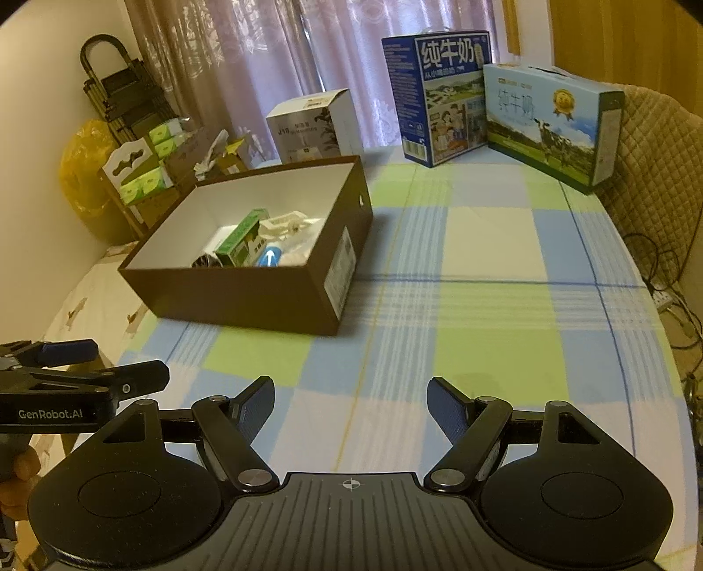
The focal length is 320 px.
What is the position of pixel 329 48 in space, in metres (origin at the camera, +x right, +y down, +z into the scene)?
(-0.104, -1.206, 1.210)

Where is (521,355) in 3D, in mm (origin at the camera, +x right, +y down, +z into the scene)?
(185, 56, 321)

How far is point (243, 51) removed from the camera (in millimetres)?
1264

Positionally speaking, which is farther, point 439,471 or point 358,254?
point 358,254

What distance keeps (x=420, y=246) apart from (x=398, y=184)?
0.199 m

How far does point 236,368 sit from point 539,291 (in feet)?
1.305

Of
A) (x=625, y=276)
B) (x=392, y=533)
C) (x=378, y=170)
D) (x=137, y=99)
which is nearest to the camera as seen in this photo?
(x=392, y=533)

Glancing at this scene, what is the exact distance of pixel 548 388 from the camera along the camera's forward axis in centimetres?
28.6

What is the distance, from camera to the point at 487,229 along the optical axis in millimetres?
469

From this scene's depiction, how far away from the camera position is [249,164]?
119.1cm

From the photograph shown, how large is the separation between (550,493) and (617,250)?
50.9 cm

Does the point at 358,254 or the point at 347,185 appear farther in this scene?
the point at 358,254

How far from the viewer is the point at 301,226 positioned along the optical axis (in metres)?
0.532

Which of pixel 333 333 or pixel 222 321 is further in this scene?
pixel 222 321

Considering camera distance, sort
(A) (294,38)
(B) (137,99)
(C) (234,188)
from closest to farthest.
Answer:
(C) (234,188), (A) (294,38), (B) (137,99)

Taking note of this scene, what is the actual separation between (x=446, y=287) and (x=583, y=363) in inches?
7.80

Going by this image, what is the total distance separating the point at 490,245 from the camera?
0.444 meters

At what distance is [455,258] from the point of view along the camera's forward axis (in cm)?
44.1

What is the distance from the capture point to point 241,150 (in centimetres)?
114.1

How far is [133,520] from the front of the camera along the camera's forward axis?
38mm

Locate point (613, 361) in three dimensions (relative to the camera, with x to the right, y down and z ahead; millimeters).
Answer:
(294, 64, 278)

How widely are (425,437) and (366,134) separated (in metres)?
1.599

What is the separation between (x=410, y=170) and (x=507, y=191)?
21.0 centimetres
